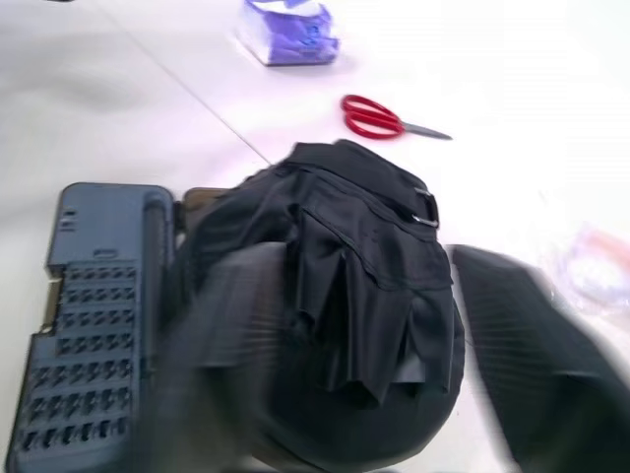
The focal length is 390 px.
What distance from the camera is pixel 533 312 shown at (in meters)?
0.075

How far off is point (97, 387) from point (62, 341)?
0.035m

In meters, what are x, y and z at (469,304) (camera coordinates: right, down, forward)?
(0.035, 0.015, 0.085)

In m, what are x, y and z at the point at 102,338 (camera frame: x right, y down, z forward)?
(-0.117, 0.058, 0.217)

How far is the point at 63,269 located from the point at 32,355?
56mm

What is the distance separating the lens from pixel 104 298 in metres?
0.234

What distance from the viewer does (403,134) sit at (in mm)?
491

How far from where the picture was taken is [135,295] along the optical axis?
0.782 feet

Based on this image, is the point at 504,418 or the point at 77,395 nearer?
the point at 504,418

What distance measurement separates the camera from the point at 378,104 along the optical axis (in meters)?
0.504

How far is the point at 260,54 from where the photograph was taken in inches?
19.58

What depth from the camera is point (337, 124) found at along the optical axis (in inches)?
18.23

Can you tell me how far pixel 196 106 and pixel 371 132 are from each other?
0.663 feet

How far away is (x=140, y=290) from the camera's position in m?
0.241

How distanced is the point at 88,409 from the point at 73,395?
0.011 meters

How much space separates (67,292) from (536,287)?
0.803ft

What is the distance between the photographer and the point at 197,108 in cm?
41.0

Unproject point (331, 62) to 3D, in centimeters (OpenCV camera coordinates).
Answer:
(3.1, -25.3, 56.5)

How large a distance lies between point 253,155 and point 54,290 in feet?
0.709
